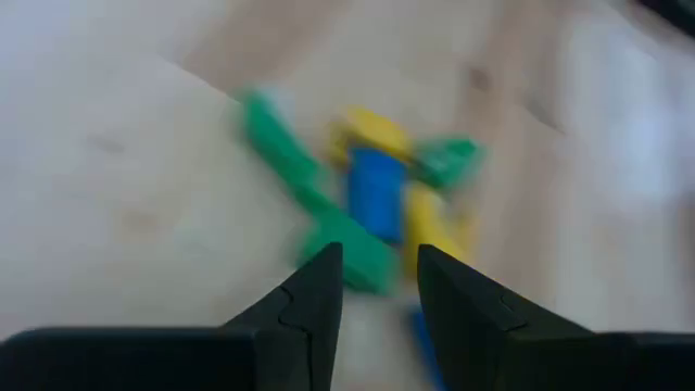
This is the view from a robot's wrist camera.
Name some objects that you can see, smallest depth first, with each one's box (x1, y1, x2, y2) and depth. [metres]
1. green plastic toy: [241, 91, 397, 293], 0.131 m
2. blue plastic block: [348, 148, 406, 244], 0.146 m
3. yellow plastic toy: [404, 182, 472, 277], 0.149 m
4. yellow plastic toy: [328, 106, 412, 167], 0.152 m
5. green plastic toy: [414, 138, 483, 191], 0.168 m

